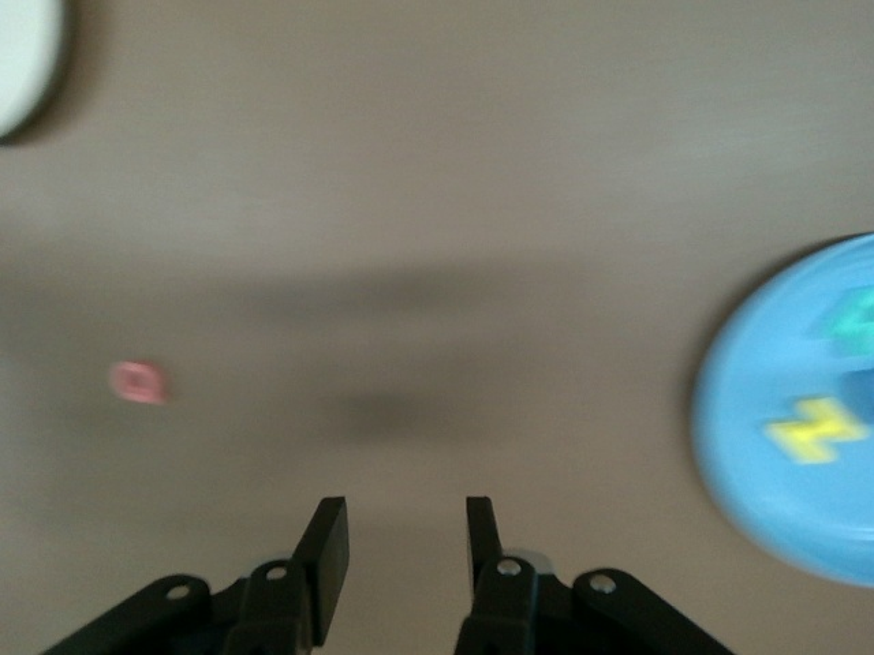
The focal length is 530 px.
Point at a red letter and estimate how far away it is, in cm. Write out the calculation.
Position in the image: (138, 384)
Opposite edges: (139, 360), (139, 403)
Apparent size = 403 − 360 = 43 px
Physical size ≈ 3.4 cm
Distance from the camera = focal length × physical size / apparent size = 530 × 3.4 / 43 = 41.9 cm
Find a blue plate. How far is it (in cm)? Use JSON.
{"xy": [765, 478], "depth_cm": 30.7}
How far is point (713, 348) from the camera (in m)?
0.306
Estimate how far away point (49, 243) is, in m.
0.397
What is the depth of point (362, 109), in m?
0.324
